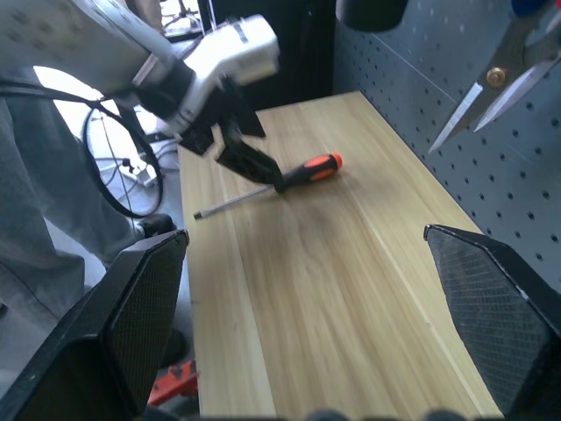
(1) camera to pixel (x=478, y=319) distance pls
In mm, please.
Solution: 78
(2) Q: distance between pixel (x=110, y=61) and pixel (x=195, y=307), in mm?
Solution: 208
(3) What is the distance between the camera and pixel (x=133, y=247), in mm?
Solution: 84
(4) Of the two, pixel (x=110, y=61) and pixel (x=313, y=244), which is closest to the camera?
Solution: pixel (x=110, y=61)
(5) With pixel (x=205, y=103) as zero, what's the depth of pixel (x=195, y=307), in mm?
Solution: 48
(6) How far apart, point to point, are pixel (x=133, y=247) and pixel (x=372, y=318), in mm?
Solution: 245
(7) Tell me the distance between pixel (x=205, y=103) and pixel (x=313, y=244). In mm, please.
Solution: 169
